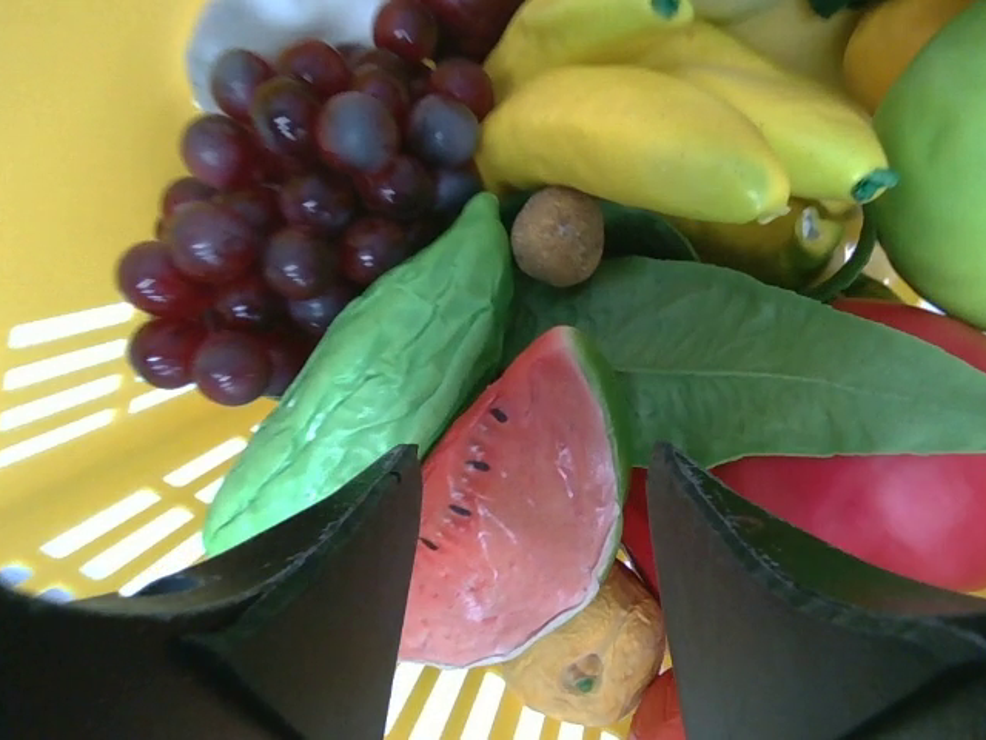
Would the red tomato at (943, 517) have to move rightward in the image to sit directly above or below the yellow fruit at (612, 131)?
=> no
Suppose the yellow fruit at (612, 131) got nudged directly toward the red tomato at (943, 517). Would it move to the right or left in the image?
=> right
